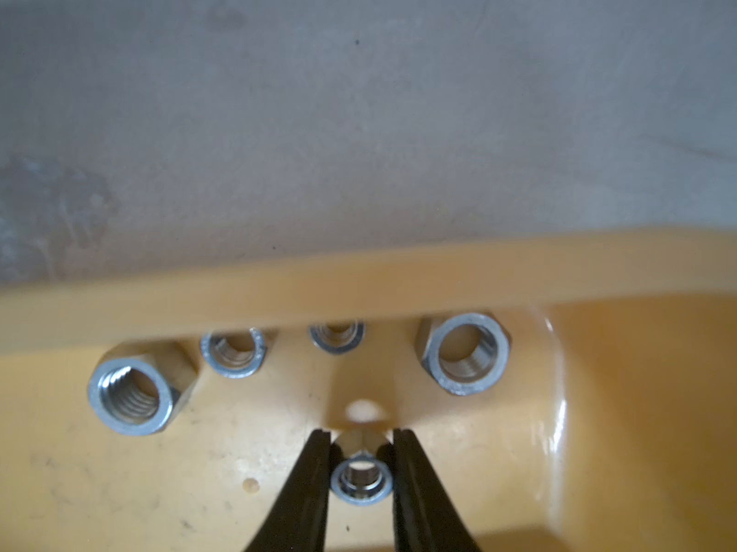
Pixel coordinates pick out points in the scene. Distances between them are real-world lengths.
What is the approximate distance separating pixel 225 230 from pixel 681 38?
0.456 ft

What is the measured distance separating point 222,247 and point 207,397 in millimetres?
47

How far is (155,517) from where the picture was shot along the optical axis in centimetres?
11.3

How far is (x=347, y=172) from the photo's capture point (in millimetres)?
91

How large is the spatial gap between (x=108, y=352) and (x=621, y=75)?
6.52 inches

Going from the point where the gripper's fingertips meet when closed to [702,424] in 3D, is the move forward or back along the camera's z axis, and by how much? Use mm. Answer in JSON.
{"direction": "back", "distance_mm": 26}

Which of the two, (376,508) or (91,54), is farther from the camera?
(376,508)

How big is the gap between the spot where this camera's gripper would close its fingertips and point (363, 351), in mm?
28

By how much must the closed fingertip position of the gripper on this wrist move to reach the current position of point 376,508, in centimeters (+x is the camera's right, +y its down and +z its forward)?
(0.4, 3.0, 1.9)

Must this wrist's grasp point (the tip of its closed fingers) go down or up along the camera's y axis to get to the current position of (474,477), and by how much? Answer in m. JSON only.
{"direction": "down", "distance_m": 0.018}

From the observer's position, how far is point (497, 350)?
9.0cm

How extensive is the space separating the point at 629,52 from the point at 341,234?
0.307 ft

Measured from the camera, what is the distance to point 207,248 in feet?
0.31

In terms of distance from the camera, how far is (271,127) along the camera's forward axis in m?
0.09

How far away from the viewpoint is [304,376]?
0.10m

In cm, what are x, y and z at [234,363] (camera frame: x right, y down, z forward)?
(-4.0, 2.5, 9.3)

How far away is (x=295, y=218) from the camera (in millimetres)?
94

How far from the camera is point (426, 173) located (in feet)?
0.30

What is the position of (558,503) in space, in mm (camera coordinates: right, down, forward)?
(69, 77, 115)

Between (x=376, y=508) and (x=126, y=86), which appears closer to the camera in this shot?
(x=126, y=86)

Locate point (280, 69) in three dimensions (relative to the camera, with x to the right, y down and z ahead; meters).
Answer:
(-0.024, -0.053, 0.085)

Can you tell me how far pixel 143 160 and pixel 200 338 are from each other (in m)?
0.05

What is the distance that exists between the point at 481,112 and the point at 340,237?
5.3 centimetres

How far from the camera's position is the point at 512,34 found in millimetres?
85
